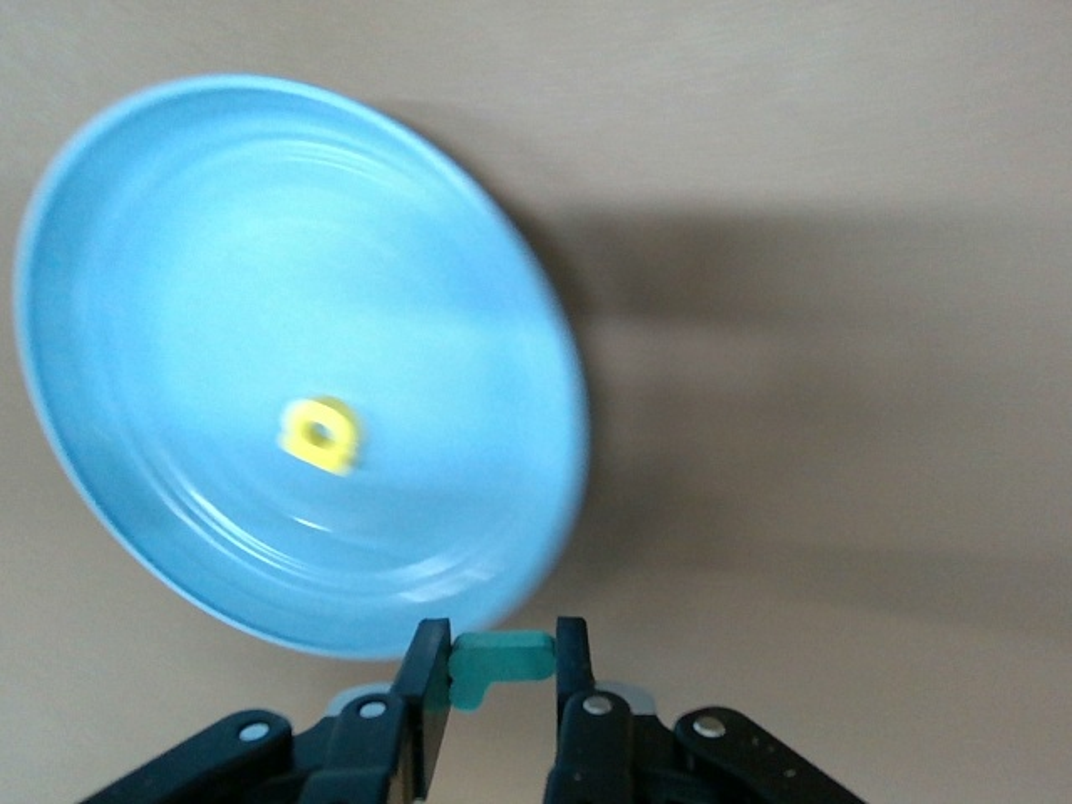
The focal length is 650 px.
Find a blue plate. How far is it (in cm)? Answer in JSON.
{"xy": [298, 355], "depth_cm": 22.8}
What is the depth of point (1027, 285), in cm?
17.6
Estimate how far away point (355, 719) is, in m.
0.113
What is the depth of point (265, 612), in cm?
25.2
